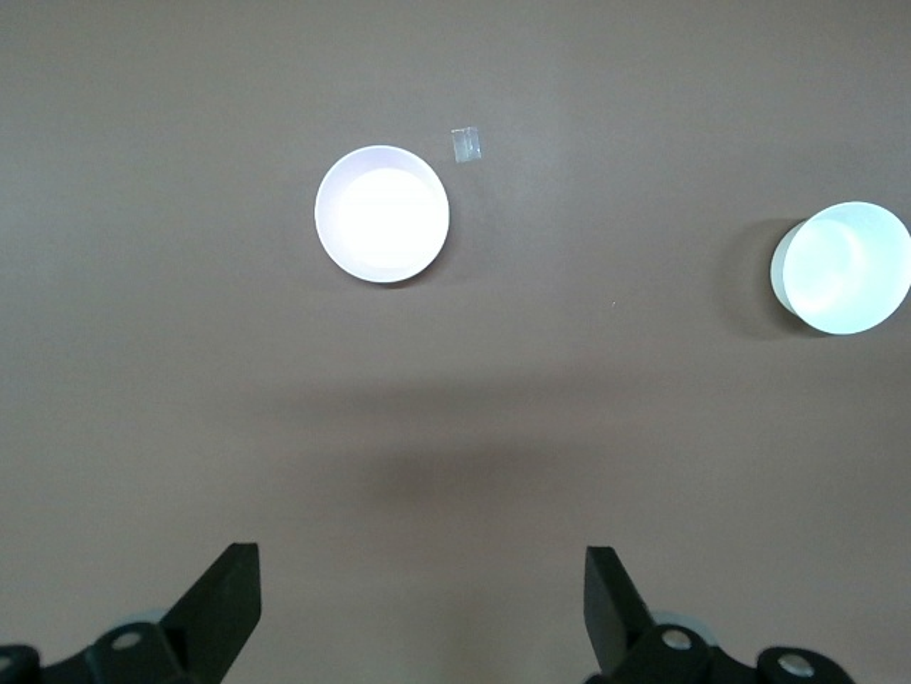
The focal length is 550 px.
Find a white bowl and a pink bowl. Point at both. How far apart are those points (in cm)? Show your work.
White bowl: at (843, 265), depth ≈ 52.8 cm
Pink bowl: at (382, 214), depth ≈ 52.3 cm
Offset across the image ≈ 44.6 cm
Depth offset = 52.8 - 52.3 = 0.5 cm
Distance = √(offset across the image² + depth offset²) = √(44.6² + 0.5²) = 44.6 cm
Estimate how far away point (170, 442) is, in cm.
56.7
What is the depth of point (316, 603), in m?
0.600
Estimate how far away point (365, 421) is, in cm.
56.3
